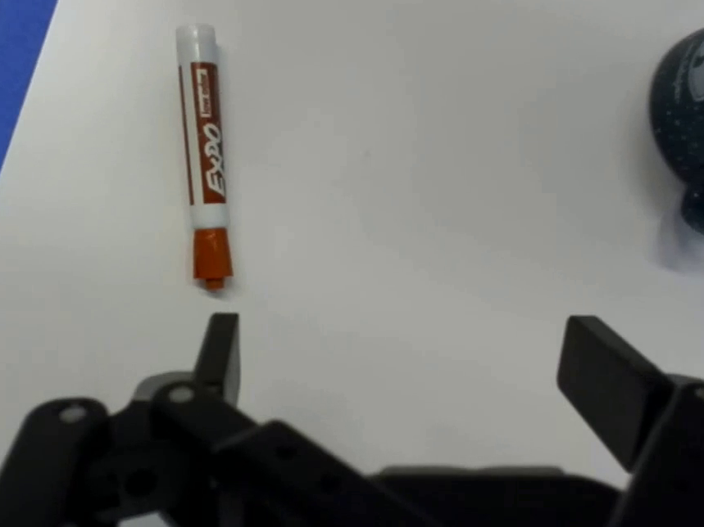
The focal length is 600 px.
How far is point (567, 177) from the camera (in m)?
0.33
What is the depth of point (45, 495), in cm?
8.8
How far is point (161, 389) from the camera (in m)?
0.12
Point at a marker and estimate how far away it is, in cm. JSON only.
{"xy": [204, 159], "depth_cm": 27.5}
